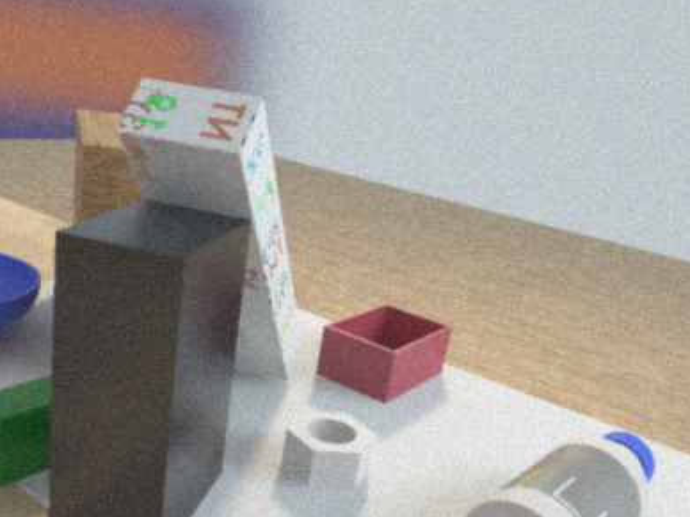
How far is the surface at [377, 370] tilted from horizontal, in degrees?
90
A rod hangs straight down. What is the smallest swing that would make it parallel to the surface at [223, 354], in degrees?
0
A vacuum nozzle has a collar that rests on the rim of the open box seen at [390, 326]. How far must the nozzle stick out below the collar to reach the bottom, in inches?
1.2
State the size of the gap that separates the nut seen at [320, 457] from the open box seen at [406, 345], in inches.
2.6
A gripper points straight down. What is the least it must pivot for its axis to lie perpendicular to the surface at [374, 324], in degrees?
89
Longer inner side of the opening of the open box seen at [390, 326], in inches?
2.8
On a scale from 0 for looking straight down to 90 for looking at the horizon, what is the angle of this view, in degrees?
75
